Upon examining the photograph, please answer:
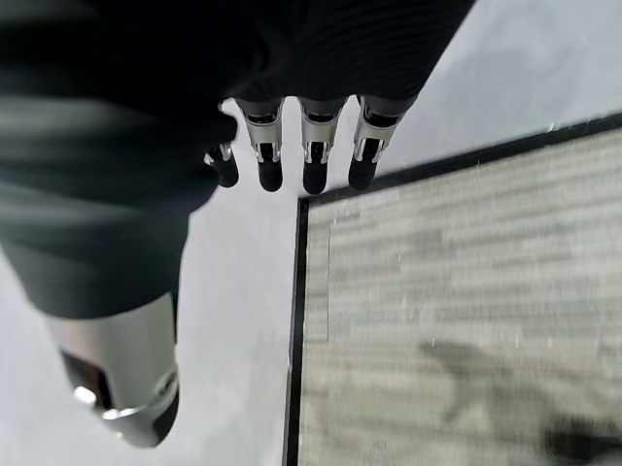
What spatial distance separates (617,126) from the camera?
0.556 metres

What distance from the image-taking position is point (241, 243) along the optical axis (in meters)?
0.629

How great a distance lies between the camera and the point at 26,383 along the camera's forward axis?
1.032 ft

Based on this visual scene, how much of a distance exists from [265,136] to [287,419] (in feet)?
2.221

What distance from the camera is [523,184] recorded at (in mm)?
617

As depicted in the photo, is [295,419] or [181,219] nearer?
[181,219]

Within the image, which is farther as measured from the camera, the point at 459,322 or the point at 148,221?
the point at 459,322

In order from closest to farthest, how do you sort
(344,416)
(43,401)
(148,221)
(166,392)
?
(148,221)
(166,392)
(43,401)
(344,416)

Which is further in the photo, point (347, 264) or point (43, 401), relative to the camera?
point (347, 264)

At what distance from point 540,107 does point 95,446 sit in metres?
0.850

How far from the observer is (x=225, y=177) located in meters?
0.160

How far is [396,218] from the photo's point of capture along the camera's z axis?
0.742 m

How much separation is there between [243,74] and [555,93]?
676mm

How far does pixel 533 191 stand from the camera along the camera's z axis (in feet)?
1.982

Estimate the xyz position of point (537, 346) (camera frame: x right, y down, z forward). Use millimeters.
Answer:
(408, 168, 516)

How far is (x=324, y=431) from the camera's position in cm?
65.2

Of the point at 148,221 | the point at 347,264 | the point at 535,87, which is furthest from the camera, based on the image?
the point at 347,264

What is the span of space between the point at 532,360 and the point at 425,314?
7.20 inches

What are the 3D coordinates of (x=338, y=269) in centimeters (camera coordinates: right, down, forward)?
(10.8, 5.7, 77.5)

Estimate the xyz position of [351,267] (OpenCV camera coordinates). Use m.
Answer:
(0.137, 0.051, 0.758)

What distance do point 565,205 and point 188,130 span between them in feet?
2.392

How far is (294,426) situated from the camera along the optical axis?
26.65 inches

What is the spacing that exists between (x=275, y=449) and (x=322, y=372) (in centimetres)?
17.8
